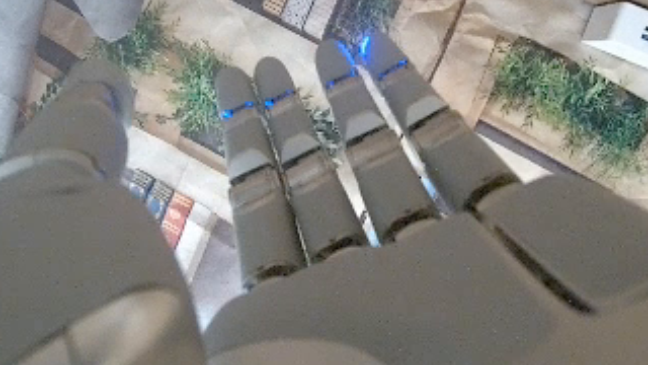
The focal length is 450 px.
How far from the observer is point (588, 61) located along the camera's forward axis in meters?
0.555

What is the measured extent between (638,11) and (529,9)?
0.117 meters

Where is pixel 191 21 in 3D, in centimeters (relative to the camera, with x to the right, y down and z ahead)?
(-17.5, -19.7, 58.8)

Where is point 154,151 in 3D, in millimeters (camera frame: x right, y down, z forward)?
(-237, -42, 641)

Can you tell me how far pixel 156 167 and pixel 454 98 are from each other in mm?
417

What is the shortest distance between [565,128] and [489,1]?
180 millimetres

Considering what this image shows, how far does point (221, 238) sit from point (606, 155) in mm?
525

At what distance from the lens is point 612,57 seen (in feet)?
1.803

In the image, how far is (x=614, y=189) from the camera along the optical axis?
22.98 inches

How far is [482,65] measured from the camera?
1.840 ft

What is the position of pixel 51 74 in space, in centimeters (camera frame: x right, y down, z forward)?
(-39.2, -14.5, 65.1)

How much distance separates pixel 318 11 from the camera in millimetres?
573

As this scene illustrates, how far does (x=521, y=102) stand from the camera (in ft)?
1.855

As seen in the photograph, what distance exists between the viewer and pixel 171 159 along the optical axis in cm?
64.1

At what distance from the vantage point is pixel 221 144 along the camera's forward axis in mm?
632

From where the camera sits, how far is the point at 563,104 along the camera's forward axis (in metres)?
0.566

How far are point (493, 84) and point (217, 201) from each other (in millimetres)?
397

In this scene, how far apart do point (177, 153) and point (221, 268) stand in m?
0.163
